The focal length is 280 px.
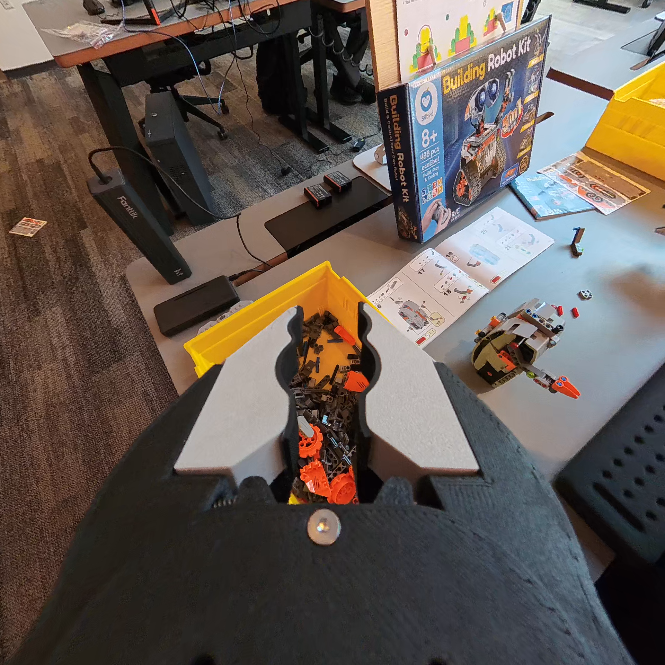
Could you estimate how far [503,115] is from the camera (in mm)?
465

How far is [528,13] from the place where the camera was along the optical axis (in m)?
2.255

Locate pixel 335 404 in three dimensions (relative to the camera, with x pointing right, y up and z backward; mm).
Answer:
(3, -94, -365)

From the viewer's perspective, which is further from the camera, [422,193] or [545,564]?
[422,193]

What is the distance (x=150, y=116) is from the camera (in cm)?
131.9

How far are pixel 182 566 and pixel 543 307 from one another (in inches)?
14.86

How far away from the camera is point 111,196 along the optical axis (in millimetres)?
357

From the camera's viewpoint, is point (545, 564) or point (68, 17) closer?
point (545, 564)

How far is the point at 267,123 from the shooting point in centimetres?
212.4

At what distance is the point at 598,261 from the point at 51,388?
5.987 feet

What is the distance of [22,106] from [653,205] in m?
4.230

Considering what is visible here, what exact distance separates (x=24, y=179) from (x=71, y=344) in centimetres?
157.6

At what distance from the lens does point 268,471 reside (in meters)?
0.071

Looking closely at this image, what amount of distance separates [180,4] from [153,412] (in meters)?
1.622

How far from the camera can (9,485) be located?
39.61 inches

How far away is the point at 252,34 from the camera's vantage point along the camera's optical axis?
1238 millimetres

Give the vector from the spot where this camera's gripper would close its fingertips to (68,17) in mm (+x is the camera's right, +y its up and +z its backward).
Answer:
(-1055, 1246, -962)

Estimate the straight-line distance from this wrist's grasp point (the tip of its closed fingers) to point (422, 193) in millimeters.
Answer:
384

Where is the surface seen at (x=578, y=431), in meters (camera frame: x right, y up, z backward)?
(0.316, -0.127, -0.359)

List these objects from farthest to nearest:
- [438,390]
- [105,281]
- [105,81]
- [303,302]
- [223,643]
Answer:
[105,281], [105,81], [303,302], [438,390], [223,643]

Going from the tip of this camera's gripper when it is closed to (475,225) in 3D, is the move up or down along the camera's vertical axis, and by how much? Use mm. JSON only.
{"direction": "up", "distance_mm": 193}

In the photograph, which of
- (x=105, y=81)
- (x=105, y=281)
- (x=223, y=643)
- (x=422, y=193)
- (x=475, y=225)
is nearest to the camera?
(x=223, y=643)

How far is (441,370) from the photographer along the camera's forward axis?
9.1 centimetres

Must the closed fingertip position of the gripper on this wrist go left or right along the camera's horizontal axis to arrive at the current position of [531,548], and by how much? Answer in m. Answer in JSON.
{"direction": "right", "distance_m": 0.036}

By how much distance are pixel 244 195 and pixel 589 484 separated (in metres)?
1.940

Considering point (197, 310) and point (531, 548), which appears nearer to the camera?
point (531, 548)

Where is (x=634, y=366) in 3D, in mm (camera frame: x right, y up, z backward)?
(428, -48, -396)
